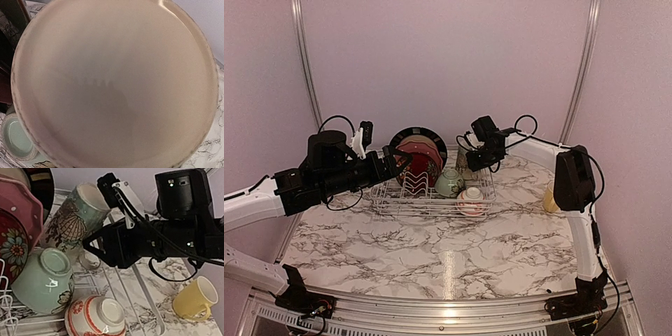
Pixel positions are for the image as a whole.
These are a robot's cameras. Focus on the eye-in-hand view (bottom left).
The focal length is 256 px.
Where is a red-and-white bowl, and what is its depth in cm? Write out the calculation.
Location: (96, 323)
Opposite edges: (67, 331), (124, 316)
Apparent size = √((124 − 67)² + (331 − 316)²) = 59 px
Real size ≈ 9.5 cm
Distance = focal length × real size ÷ apparent size = 256 × 9.5 ÷ 59 = 41.2 cm
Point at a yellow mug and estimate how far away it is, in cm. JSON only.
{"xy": [193, 299], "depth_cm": 61.4}
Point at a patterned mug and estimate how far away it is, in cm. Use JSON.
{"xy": [70, 218], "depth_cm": 43.0}
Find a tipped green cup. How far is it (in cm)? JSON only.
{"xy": [45, 283], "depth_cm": 37.3}
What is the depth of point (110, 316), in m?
0.389
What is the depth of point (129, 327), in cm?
52.3
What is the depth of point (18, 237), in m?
0.328
